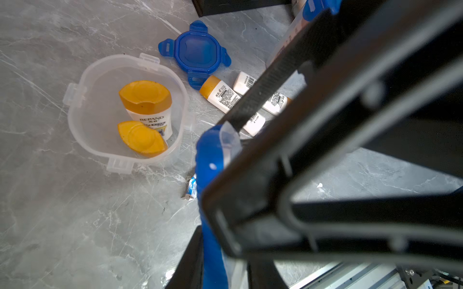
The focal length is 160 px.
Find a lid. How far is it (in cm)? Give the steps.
Pixel: (196, 50)
Opposite edges: (179, 35), (211, 73)
Size in the image = sqrt((211 - 179)^2 + (73 - 35)^2) = 50 px
True size ≈ 8.7 cm
Depth = focal length * true size / size in the image = 160 * 8.7 / 50 = 27.8 cm
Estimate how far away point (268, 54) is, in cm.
34.3
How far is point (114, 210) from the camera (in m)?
0.218
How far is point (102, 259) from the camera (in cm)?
20.5
